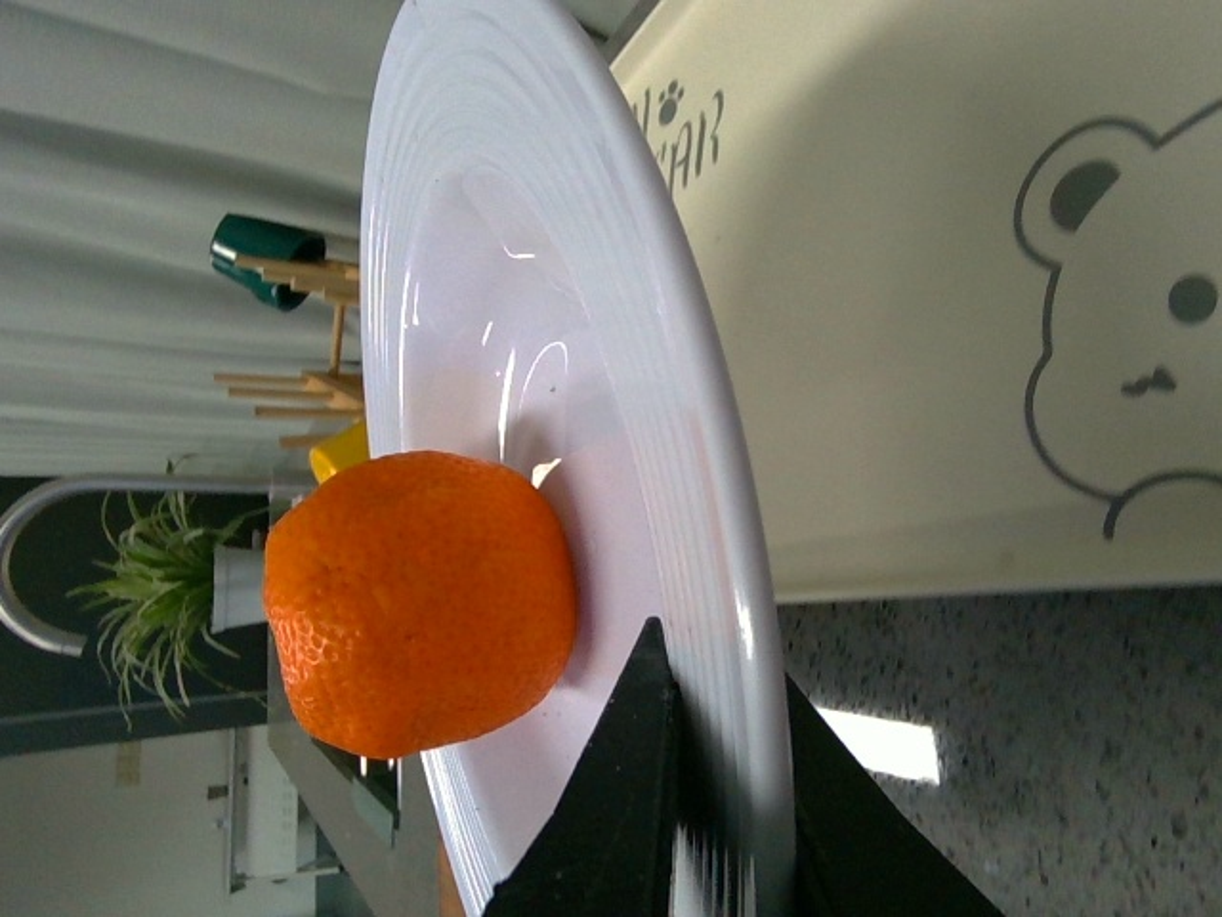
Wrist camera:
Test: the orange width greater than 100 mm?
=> no
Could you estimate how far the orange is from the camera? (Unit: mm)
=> 150 mm
